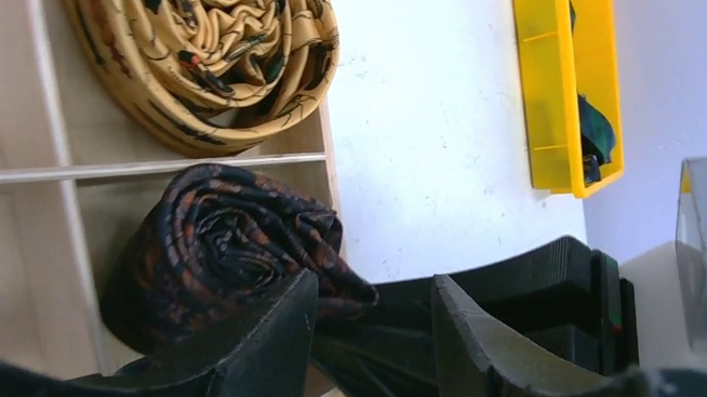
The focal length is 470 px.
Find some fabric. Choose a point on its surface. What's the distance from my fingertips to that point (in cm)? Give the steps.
Where the fingertips would meet: at (371, 282), depth: about 14.9 cm
Fabric: at (232, 230), depth: about 16.3 cm
Forward = object depth - fingertip depth = 16.3 - 14.9 = 1.4 cm
Right of the fingertips: about -4.9 cm
Down from the fingertips: about -1.6 cm
Straight-line distance = sqrt(forward^2 + right^2 + down^2) = sqrt(1.4^2 + (-4.9)^2 + (-1.6)^2) = 5.3 cm
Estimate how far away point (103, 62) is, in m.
0.152
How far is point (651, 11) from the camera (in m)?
0.652
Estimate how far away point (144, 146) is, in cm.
18.7
